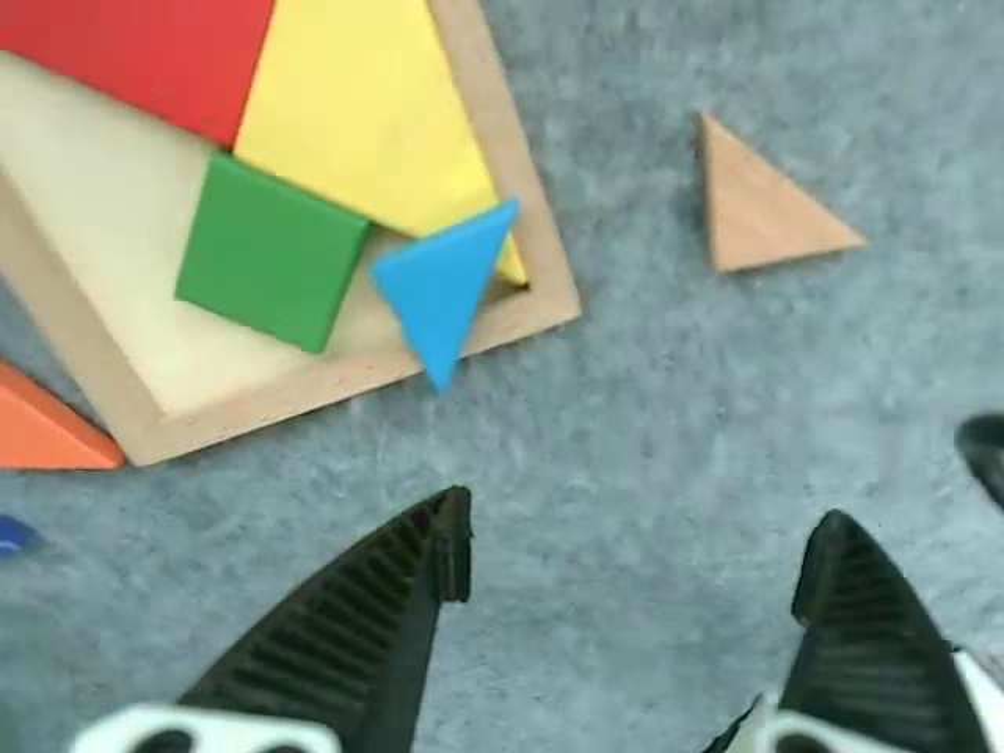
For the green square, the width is 0.035 m.
